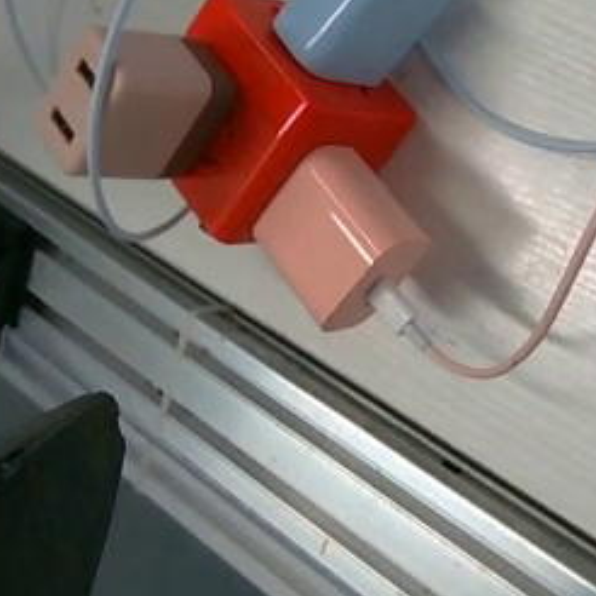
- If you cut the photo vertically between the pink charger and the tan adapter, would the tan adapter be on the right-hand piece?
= no
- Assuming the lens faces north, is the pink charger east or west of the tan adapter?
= east
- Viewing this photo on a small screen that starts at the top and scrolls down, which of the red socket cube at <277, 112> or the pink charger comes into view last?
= the pink charger
